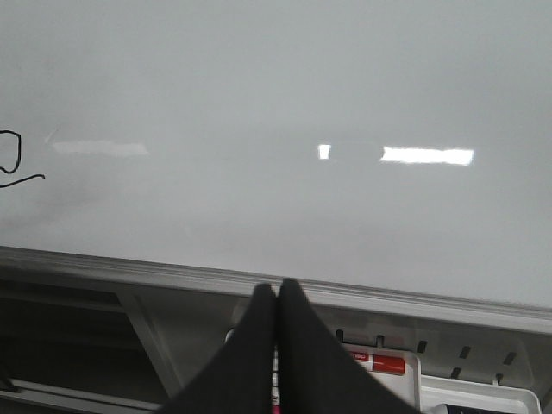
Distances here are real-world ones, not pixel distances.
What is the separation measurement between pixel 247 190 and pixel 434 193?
0.14m

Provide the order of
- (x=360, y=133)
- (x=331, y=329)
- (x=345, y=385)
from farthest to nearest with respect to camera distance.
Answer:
(x=331, y=329)
(x=360, y=133)
(x=345, y=385)

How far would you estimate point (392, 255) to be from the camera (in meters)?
0.31

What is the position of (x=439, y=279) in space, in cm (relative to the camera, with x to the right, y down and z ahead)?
(11.6, 5.9, 30.9)

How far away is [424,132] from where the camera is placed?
29.3 centimetres

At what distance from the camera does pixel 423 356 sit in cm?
42.3

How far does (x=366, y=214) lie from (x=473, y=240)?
7.6 centimetres

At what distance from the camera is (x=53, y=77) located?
1.129 ft

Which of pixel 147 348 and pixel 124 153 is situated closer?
pixel 124 153

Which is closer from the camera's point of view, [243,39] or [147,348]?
[243,39]

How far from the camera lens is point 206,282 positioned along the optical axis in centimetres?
34.0

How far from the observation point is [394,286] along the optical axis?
316 mm

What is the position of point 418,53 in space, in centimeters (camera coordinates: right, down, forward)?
(9.3, -9.6, 28.5)

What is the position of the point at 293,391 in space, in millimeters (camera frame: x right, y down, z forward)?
(2, 33, 72)

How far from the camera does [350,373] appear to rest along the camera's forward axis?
0.237ft

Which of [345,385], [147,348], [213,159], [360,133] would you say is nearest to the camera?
[345,385]

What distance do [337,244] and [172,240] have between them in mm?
134

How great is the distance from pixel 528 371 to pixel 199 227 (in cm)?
34.2

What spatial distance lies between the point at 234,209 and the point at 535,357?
305mm

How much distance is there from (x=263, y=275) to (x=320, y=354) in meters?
0.26

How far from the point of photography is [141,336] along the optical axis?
48.8 cm

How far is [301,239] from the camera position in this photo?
1.061 feet

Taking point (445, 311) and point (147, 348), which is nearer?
point (445, 311)
